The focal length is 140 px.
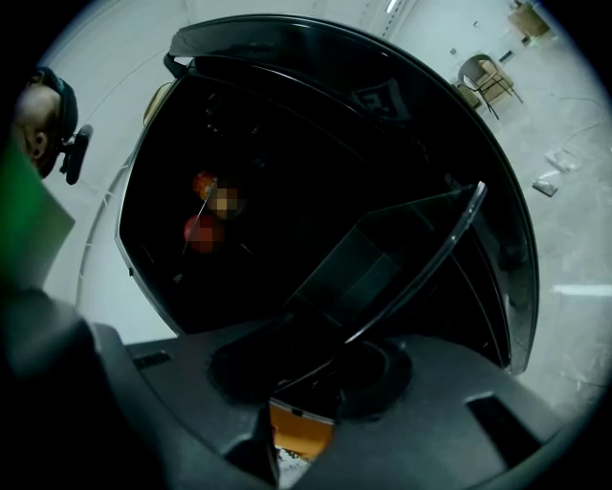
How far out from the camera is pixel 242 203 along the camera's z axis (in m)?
0.268

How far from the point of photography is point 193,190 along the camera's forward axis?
24.3cm

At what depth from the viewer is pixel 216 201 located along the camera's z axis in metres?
0.228

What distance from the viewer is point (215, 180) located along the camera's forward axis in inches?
9.21

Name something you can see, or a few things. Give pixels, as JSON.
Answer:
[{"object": "dark fridge", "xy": [315, 57]}]

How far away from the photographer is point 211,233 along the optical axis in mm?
256
